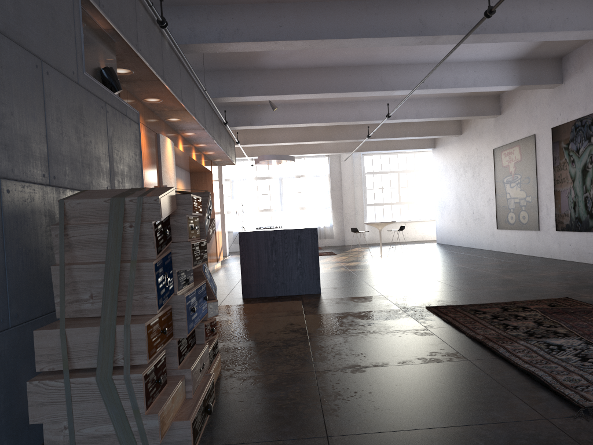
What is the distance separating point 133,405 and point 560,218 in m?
10.1

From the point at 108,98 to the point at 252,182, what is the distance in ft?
56.3

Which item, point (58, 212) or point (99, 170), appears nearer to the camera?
point (58, 212)

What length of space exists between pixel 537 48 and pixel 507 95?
3222 millimetres

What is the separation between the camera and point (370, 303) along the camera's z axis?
20.9ft

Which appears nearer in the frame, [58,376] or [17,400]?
[58,376]

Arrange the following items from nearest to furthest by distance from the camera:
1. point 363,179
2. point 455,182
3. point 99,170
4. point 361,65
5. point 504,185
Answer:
point 99,170 < point 361,65 < point 504,185 < point 455,182 < point 363,179

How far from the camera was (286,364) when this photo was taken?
3.81 m

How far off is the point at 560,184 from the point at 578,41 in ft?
8.92

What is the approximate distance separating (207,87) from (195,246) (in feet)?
24.3

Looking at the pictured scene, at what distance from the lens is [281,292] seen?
24.4 feet

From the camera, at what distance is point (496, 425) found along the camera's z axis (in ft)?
8.27

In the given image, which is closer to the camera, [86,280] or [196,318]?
[86,280]

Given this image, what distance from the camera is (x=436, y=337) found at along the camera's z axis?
14.4 feet

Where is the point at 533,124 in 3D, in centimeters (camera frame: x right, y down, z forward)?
(473, -240, 1127)

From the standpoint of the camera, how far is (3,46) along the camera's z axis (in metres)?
2.45

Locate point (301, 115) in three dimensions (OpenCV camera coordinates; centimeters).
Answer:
(-42, -292, 1262)

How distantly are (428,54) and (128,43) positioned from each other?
627cm

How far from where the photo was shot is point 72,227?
2370 mm

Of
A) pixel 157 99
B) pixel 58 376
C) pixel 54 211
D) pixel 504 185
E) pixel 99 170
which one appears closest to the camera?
pixel 58 376

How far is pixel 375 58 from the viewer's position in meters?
9.37

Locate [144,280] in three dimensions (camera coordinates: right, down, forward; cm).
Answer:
(-80, 21, 237)

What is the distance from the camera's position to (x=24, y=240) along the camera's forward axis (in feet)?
8.33
